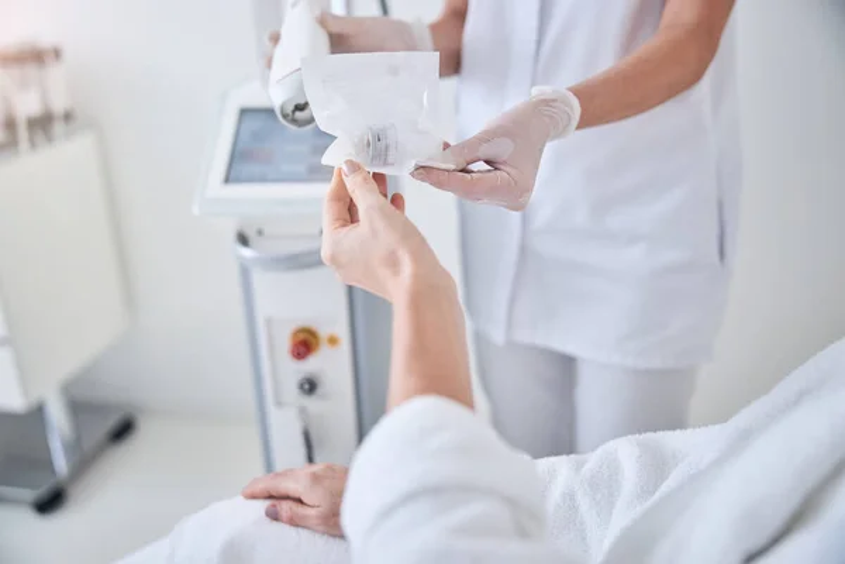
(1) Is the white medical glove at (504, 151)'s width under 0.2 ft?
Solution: no
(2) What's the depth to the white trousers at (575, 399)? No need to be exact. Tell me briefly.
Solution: Roughly 7 ft from the viewpoint.
